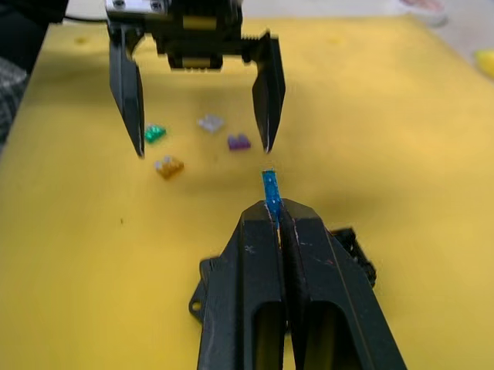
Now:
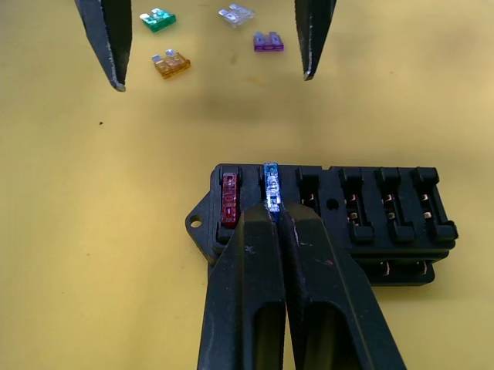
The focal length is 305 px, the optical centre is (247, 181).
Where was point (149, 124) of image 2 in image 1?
[160, 216]
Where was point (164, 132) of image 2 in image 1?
[173, 220]
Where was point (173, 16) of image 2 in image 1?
[164, 131]
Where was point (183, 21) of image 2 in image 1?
[172, 133]
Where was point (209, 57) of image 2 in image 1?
[196, 159]
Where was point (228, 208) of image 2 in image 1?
hidden
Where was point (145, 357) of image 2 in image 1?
out of view
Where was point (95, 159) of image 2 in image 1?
[124, 248]
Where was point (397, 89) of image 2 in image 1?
[334, 167]
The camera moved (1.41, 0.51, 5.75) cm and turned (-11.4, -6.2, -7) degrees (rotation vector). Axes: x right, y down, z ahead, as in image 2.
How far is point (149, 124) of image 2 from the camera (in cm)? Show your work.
In image 1: (160, 216)
Lens distortion: small
Without the rotation = (160, 216) rotated by (11.4, 6.2, 7) degrees = (195, 146)
Shift in x = 195 − 149 = 46 px
Pixels from centre = 195 − 247 = -52 px
Depth = (focal length × move right − pixels from centre × move ahead) ÷ shift = (305 × 1.41 − (-52) × 5.75) ÷ 46 = (430.05 − (-299)) ÷ 46 = 729.05 ÷ 46 = 15.8 cm
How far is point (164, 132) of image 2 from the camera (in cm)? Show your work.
In image 1: (173, 220)
Lens distortion: small
Without the rotation = (173, 220) rotated by (11.4, 6.2, 7) degrees = (207, 152)
Shift in x = 207 − 164 = 43 px
Pixels from centre = 207 − 247 = -40 px
Depth = (focal length × move right − pixels from centre × move ahead) ÷ shift = (305 × 1.41 − (-40) × 5.75) ÷ 43 = (430.05 − (-230)) ÷ 43 = 660.05 ÷ 43 = 15.3 cm
